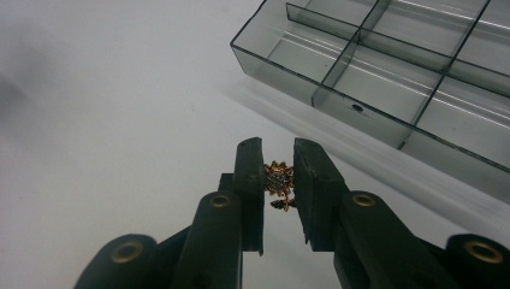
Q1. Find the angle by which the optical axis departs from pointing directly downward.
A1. Approx. 25 deg.

